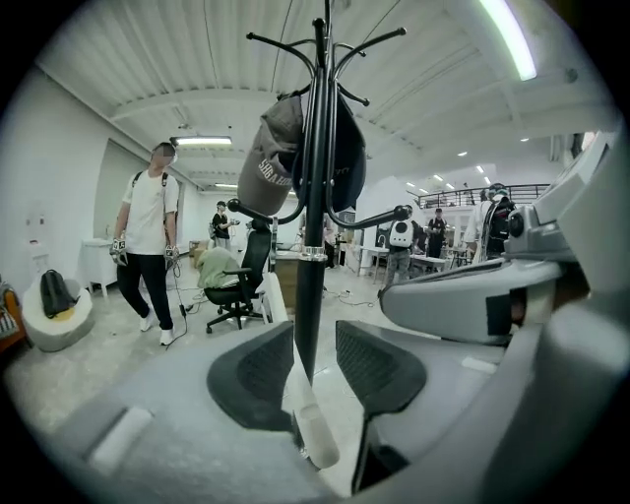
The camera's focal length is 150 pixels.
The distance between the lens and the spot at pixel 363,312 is 199.1 centimeters.
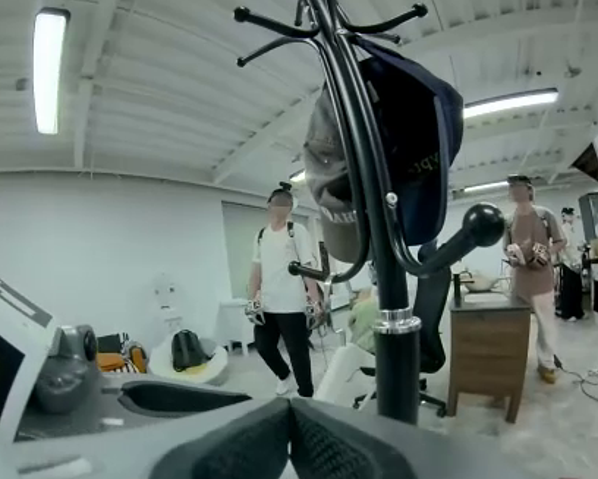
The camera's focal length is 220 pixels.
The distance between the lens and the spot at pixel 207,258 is 329.1 centimeters.
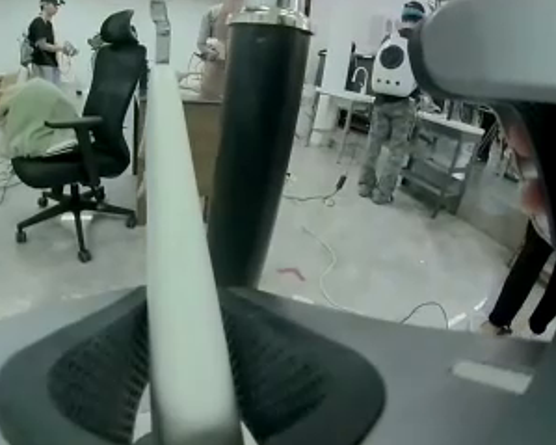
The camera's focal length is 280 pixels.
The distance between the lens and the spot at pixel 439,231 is 234.0 centimeters.
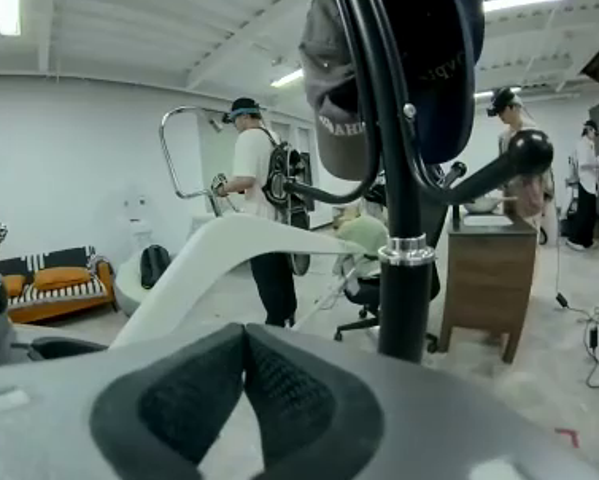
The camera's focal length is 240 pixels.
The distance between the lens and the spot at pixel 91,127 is 200.1 centimeters.
